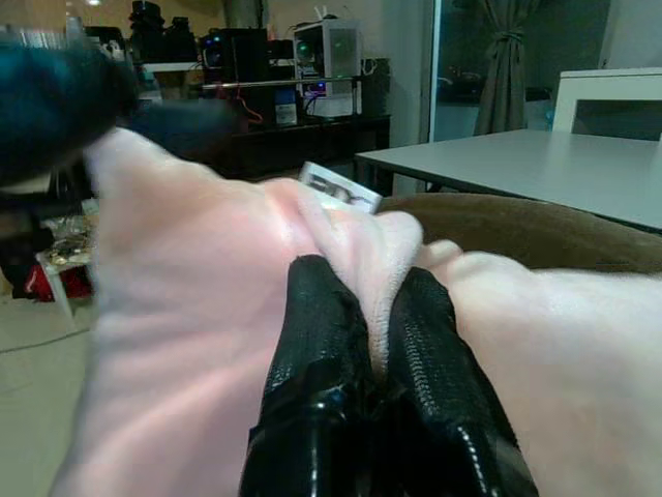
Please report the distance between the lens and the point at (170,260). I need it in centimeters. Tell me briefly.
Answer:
Estimated at 12.0 centimetres.
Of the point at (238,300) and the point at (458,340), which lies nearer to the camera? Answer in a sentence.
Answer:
The point at (458,340) is nearer.
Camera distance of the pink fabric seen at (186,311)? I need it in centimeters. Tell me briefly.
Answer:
Around 11.9 centimetres.
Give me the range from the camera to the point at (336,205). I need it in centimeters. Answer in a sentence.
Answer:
Its depth is about 12.1 centimetres.
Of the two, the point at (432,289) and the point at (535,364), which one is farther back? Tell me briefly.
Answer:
The point at (535,364), I'd say.
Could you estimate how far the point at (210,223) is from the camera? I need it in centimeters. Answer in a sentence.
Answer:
I'd estimate 12.0 centimetres.
